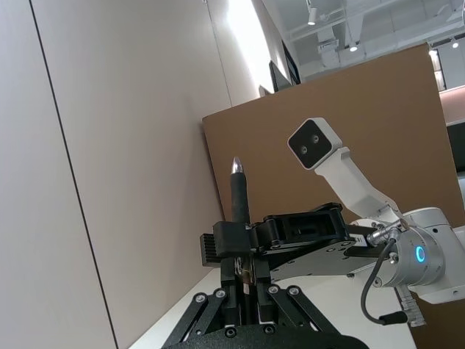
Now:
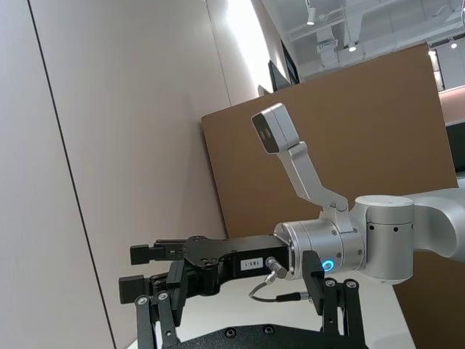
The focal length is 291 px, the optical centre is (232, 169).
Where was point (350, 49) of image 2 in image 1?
[351, 49]
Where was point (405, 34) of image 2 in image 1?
[406, 34]
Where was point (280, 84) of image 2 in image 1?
[281, 84]
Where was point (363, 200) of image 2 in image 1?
moved
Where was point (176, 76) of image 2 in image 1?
[177, 77]
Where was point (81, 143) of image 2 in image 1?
[82, 144]
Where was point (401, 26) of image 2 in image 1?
[402, 26]
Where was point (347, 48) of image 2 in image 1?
[348, 48]
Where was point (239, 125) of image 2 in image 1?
[240, 125]
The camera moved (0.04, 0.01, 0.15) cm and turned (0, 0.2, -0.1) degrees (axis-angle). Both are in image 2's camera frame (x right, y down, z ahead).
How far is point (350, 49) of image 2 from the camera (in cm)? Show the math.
Match in image 1: (351, 49)
Lens distortion: small
Without the rotation = (351, 49) rotated by (0, -0.2, 0.1) degrees = (350, 49)
Shift in x = 350 − 350 = 0 px, too small to triangulate
Depth ≈ 378.3 cm
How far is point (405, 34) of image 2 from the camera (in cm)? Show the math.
Match in image 1: (406, 34)
Lens distortion: small
Without the rotation = (406, 34) rotated by (0, -0.2, 0.1) degrees = (405, 35)
Shift in y = 35 − 34 = 1 px, too small to triangulate
Depth ≈ 363.8 cm
